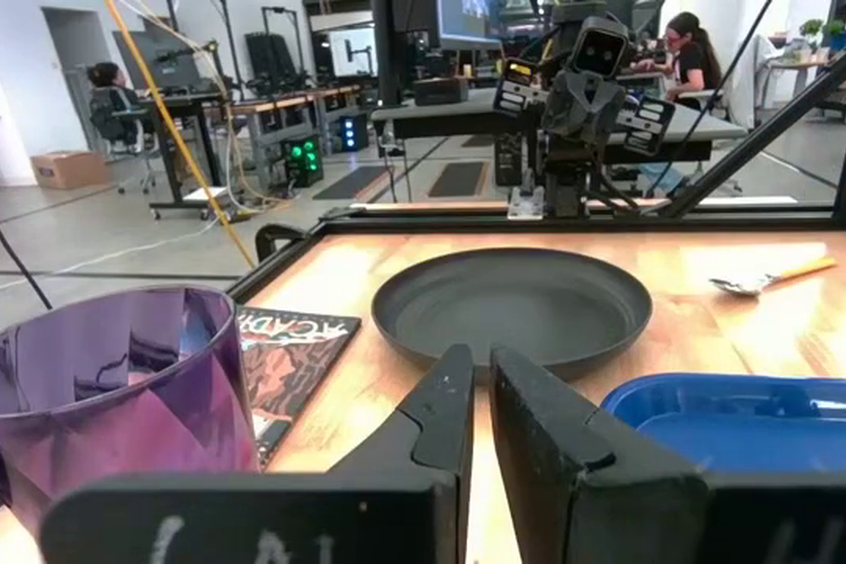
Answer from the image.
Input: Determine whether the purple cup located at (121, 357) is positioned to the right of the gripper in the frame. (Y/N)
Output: N
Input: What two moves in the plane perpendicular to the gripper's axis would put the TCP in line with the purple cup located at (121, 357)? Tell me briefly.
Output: It's 14.2 cm to the left and 4.6 cm down.
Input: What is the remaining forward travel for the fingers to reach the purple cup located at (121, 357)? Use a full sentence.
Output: The remaining forward travel before the fingers are even with the purple cup located at (121, 357) is 9.3 cm.
